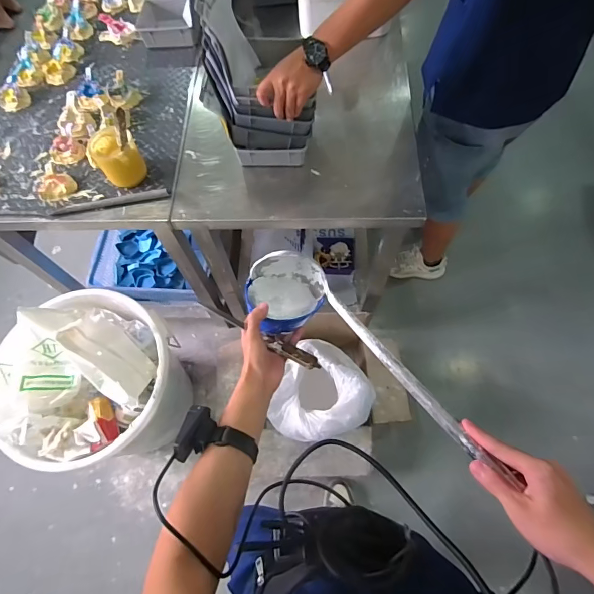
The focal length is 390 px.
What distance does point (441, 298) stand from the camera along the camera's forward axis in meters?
1.779

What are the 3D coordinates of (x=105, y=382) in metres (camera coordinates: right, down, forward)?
(-0.503, 0.223, 0.999)

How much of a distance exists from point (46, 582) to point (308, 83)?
5.683 ft

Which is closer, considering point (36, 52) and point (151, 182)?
point (151, 182)

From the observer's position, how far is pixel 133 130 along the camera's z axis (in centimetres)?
101.5

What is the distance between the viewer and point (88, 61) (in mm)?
1143

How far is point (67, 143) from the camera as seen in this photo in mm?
967

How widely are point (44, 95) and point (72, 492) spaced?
1.339 meters

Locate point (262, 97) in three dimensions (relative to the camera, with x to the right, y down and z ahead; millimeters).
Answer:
(-69, -391, 753)

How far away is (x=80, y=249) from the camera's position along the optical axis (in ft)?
5.987

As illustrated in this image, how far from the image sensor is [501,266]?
174.1cm

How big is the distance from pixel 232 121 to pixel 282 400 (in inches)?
30.03

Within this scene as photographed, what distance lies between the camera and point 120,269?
1.531 m

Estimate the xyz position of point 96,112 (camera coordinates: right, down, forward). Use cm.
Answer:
(-54.8, -50.4, 102.9)

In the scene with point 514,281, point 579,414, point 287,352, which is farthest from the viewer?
point 514,281

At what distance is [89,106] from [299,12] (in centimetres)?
64.9

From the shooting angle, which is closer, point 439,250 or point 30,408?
point 30,408

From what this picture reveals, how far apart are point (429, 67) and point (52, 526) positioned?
1913 millimetres

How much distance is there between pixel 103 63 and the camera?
1.136m

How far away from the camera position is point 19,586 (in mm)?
1287

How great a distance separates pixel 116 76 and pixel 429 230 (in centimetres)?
119.2

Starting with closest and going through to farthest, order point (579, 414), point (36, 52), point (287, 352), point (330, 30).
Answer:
point (287, 352), point (330, 30), point (36, 52), point (579, 414)

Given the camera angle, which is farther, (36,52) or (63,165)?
(36,52)
